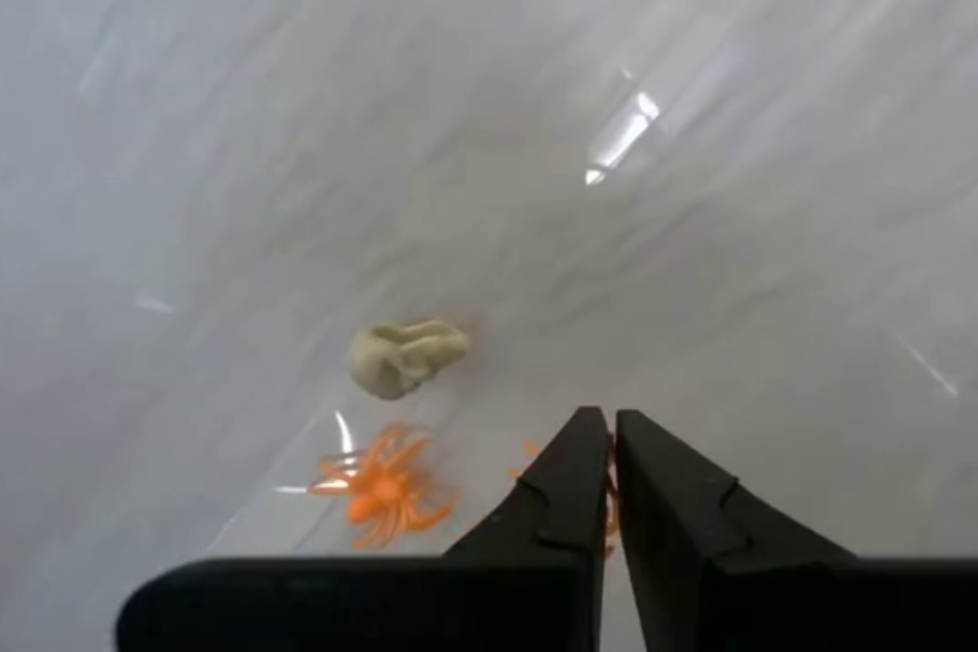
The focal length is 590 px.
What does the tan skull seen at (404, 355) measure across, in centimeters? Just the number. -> 1.5
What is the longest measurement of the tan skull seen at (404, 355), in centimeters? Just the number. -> 2.4
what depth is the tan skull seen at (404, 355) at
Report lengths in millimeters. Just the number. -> 130
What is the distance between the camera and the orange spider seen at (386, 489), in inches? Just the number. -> 5.7
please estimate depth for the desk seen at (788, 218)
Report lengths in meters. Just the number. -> 0.133
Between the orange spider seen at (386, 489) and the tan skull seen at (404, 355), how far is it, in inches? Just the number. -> 1.5
